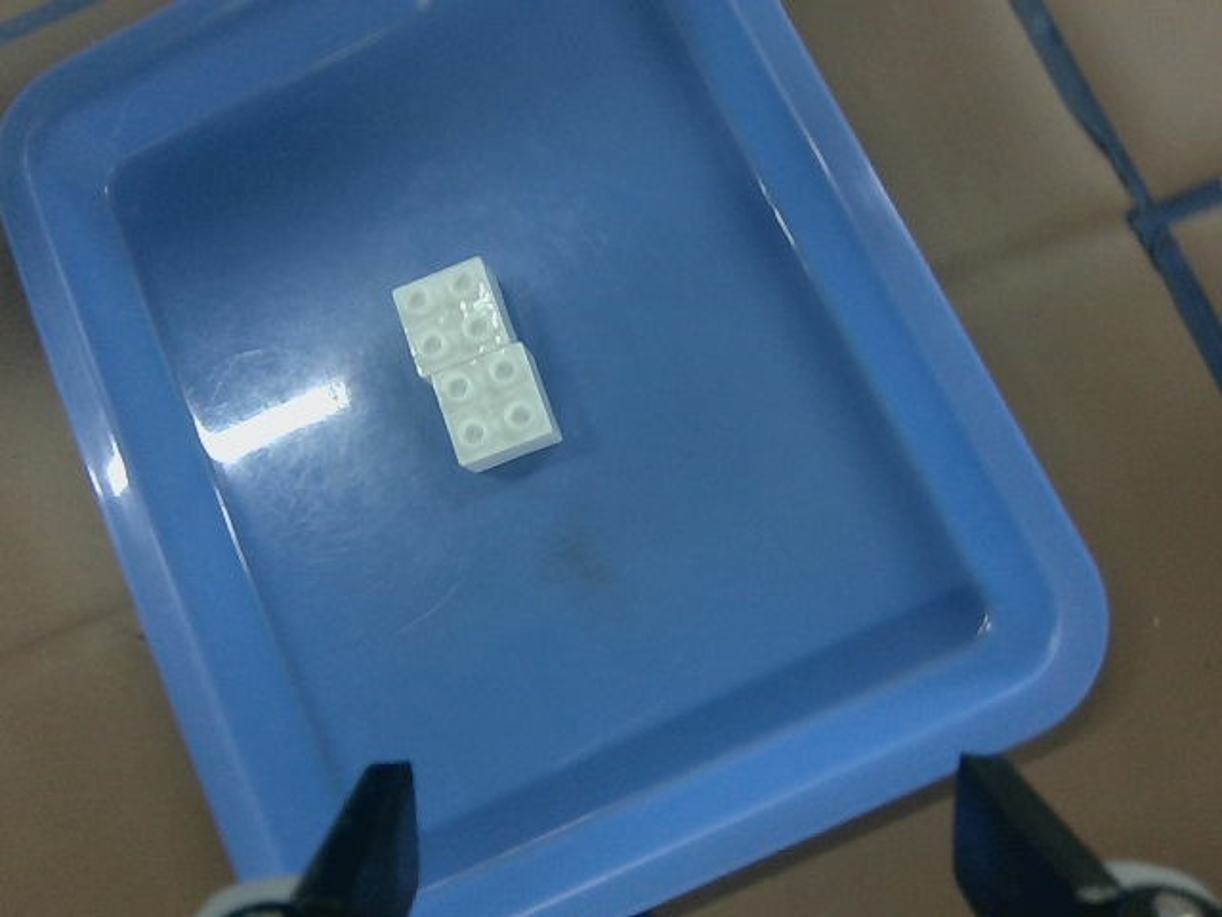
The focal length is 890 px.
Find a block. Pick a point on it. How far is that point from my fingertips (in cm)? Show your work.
Where the fingertips would meet: at (680, 778), depth ≈ 16.0 cm
Block: at (489, 396), depth ≈ 30.3 cm
Ahead = object depth − fingertip depth = 30.3 − 16.0 = 14.3 cm
Right of the fingertips ≈ -5.4 cm
Down from the fingertips ≈ -7.9 cm
Total distance = √(ahead² + right² + down²) = √(14.3² + (-5.4)² + (-7.9)²) = 17.2 cm
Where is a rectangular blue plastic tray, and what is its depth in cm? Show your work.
Position in the image: (655, 648)
Edge pixels: (125, 565), (920, 259)
Span in pixels = √((920 − 125)² + (565 − 259)²) = 852 px
True span ≈ 27.5 cm
Depth = focal length × true span / span in pixels = 890 × 27.5 / 852 = 28.7 cm
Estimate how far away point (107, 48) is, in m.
0.321
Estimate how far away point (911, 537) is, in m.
0.294
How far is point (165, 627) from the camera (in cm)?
28.9
